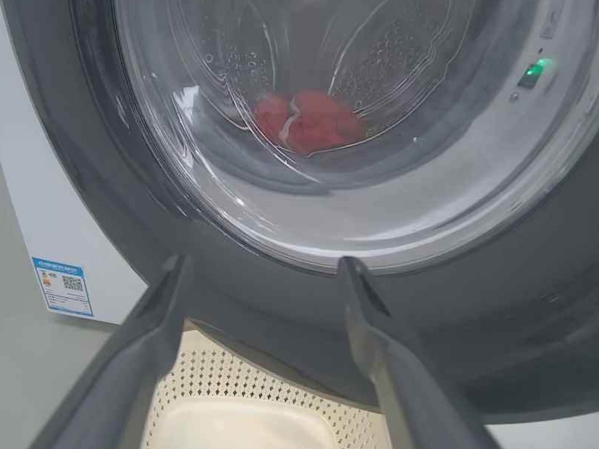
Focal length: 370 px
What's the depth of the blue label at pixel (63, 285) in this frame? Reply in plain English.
It's roughly 0.444 m from the lens.
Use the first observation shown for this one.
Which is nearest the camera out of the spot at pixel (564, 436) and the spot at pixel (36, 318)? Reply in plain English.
The spot at pixel (36, 318) is the nearer one.
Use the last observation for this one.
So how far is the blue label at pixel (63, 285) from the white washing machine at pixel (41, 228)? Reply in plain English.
roughly 0.097 m
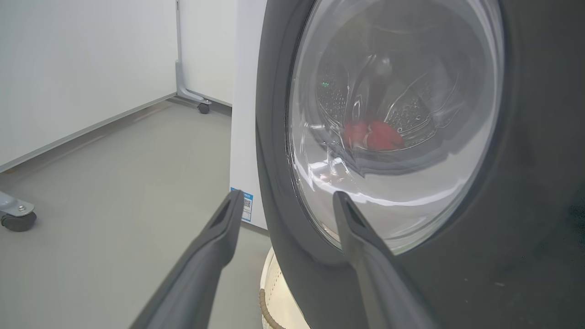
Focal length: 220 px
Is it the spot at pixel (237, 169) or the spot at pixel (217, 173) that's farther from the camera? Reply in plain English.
Farther: the spot at pixel (217, 173)
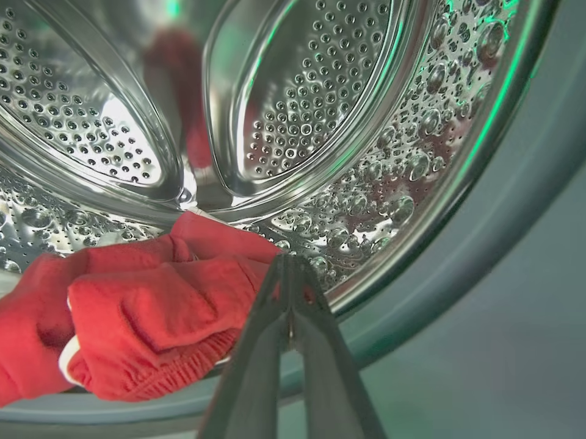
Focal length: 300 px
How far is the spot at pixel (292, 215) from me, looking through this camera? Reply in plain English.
0.369 m, roughly.
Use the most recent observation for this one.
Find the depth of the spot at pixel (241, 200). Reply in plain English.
0.402 m from the camera.
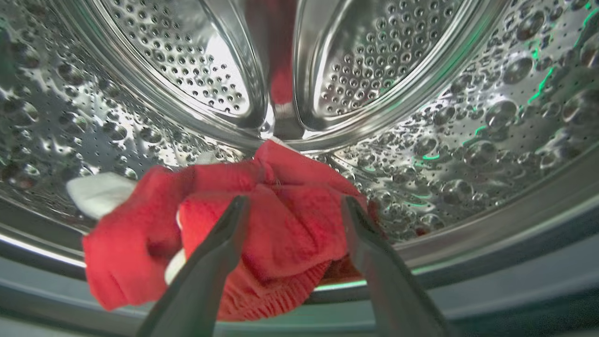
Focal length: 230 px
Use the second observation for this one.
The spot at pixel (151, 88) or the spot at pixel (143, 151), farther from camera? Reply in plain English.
Farther: the spot at pixel (151, 88)
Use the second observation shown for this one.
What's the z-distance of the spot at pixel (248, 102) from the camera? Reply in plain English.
Its depth is about 0.429 m.
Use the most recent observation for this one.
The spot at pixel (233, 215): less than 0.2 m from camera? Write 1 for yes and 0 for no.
1
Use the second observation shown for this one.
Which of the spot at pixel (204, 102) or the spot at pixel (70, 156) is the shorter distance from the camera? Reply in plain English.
Going with the spot at pixel (70, 156).
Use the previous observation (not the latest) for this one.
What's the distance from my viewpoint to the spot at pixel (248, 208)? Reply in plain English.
Estimated at 0.400 m.
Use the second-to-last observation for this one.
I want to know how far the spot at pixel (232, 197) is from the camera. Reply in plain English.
I'd say 0.400 m.
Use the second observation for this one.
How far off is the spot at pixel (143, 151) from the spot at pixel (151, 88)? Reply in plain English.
Roughly 0.290 m in a straight line.
